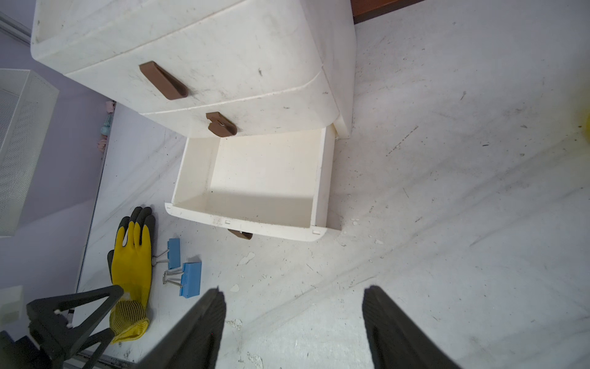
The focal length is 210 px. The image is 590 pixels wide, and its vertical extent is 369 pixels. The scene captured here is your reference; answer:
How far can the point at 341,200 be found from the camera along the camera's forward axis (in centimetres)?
29.8

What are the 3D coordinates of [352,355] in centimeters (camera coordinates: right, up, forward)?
(7.5, -19.8, 25.0)

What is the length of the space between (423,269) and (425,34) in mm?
307

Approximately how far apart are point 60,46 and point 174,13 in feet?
0.411

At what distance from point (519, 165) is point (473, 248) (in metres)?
0.100

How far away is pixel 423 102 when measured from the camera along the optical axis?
28.5 cm

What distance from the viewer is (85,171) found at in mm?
634

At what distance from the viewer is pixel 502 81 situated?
0.253 metres

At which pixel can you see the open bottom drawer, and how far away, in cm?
[248, 223], 26.5 cm

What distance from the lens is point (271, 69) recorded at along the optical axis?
158 mm

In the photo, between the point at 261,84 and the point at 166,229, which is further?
the point at 166,229

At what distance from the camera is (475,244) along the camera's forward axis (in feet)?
0.750

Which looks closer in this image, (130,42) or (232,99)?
(130,42)

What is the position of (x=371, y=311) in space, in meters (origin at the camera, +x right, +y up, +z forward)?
(0.035, -0.053, 0.089)

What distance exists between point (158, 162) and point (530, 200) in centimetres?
63.7

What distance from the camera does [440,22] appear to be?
298 mm

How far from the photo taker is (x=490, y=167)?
0.783 ft

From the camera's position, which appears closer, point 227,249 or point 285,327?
point 285,327
